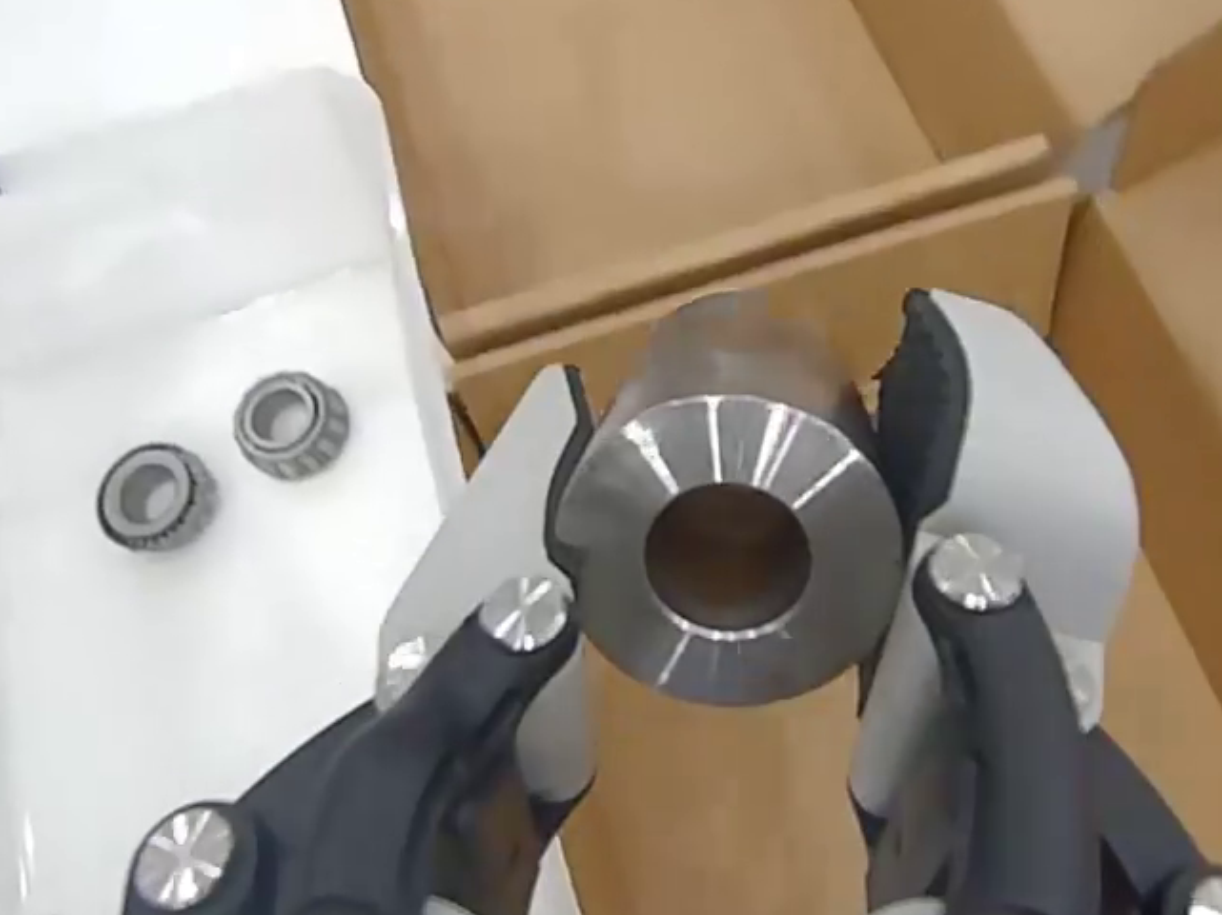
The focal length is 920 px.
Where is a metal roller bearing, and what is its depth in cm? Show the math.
Position in the image: (292, 420)
Edges: (241, 401), (341, 451)
Span in pixels = √((341 - 241)² + (451 - 401)²) = 112 px
Real span ≈ 3.9 cm
Distance = focal length · real span / span in pixels = 920 · 3.9 / 112 = 32.0 cm
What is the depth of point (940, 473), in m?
0.096
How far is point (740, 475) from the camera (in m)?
0.094
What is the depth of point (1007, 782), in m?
0.069
